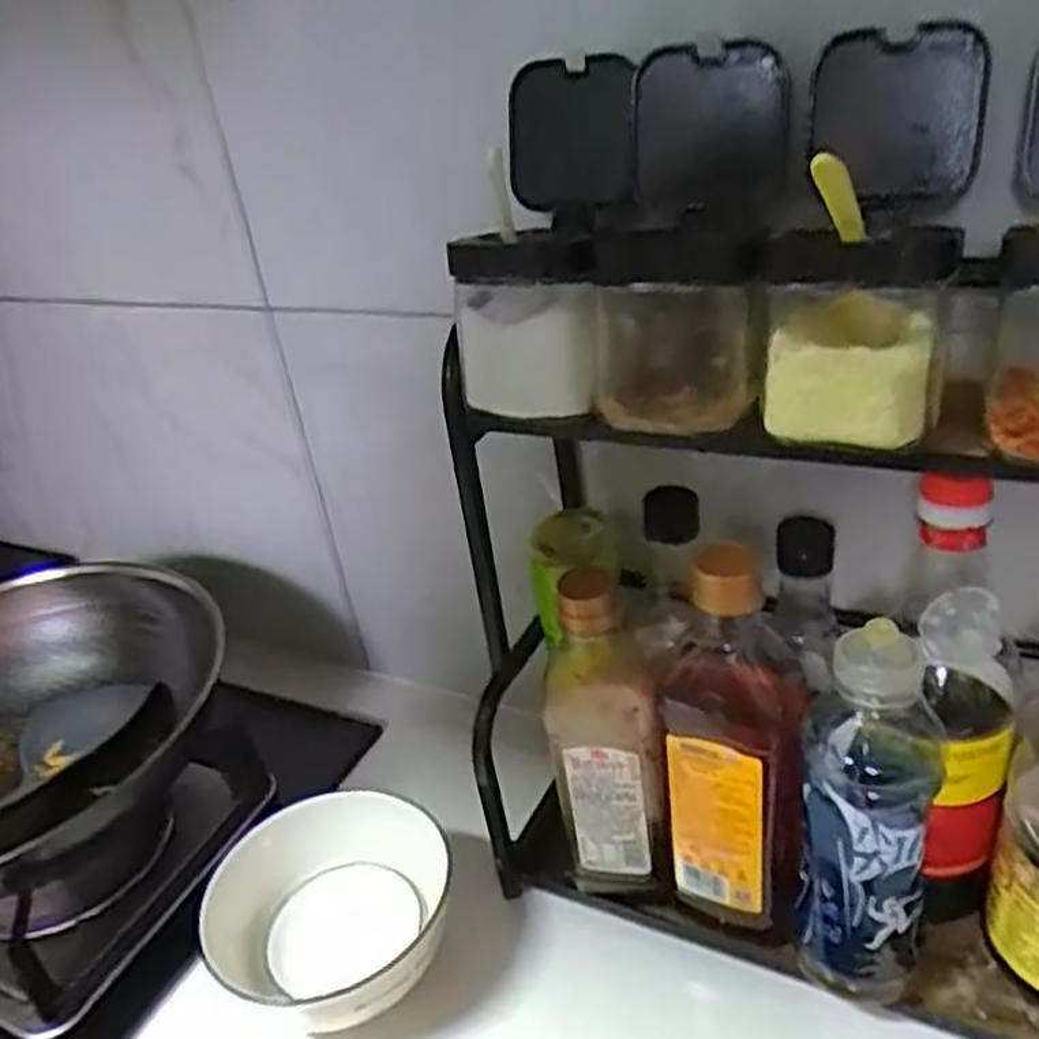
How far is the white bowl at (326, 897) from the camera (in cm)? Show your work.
Edges: (199, 911), (447, 911)
True size: about 15.6 cm
Size in the image = 447 - 199 = 248 px
Focal length: about 950 px
Distance = focal length * true size / size in the image = 950 * 15.6 / 248 = 59.8 cm
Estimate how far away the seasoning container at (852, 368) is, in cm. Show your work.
Edges: (766, 368), (942, 368)
True size: about 7.6 cm
Size in the image = 942 - 766 = 176 px
Distance = focal length * true size / size in the image = 950 * 7.6 / 176 = 41.0 cm
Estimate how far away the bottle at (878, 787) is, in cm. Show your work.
Edges: (876, 618), (866, 1001)
True size: about 19.9 cm
Size in the image = sqrt((876 - 866)^2 + (1001 - 618)^2) = 383 px
Distance = focal length * true size / size in the image = 950 * 19.9 / 383 = 49.4 cm
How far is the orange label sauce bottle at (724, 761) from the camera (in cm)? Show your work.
Edges: (732, 542), (732, 924)
True size: about 21.3 cm
Size in the image = 924 - 542 = 382 px
Distance = focal length * true size / size in the image = 950 * 21.3 / 382 = 53.0 cm
